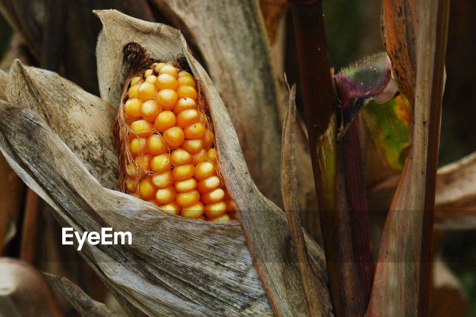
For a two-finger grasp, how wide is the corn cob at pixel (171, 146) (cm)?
4.1cm
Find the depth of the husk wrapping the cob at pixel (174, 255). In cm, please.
35.7cm
